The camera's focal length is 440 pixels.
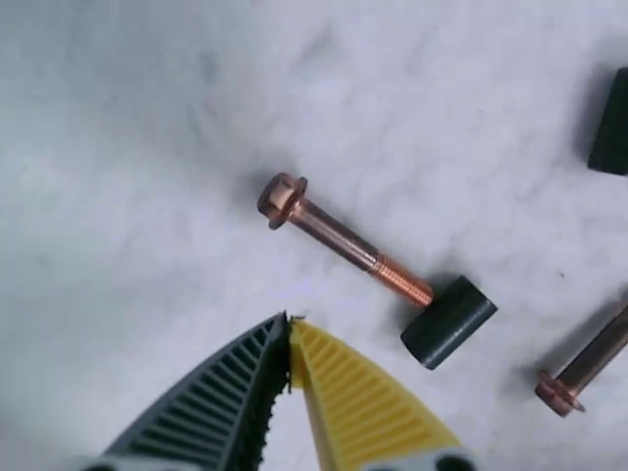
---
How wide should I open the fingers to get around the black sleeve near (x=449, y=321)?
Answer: Roughly 1.8 centimetres.
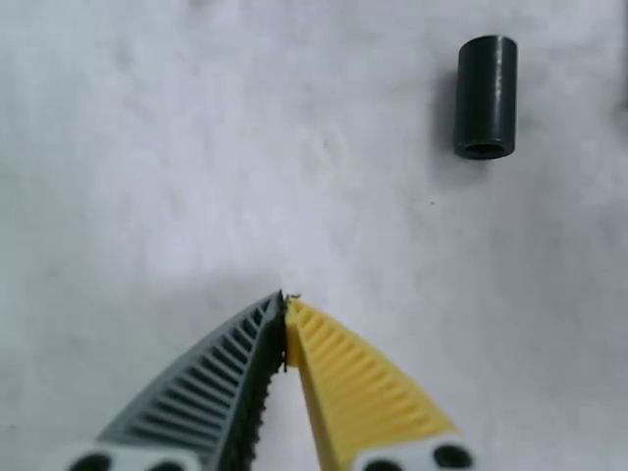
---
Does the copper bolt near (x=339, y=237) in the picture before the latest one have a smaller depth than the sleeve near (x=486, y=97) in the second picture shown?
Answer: No.
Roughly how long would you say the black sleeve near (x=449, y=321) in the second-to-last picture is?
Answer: Roughly 3.4 centimetres.
